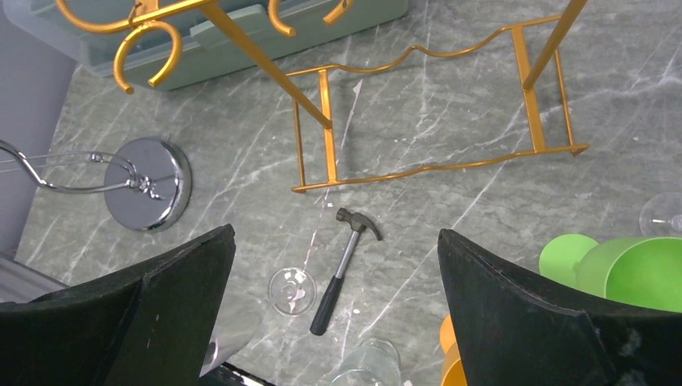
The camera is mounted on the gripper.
Q: What's the range from the camera to the hammer in metres?
A: 0.444 m
Q: Would you say the green cup is less than 0.45 m from the gripper's fingertips?
A: Yes
Q: Relative to my fingertips, how far to the side is the hammer in metres?
A: 0.023 m right
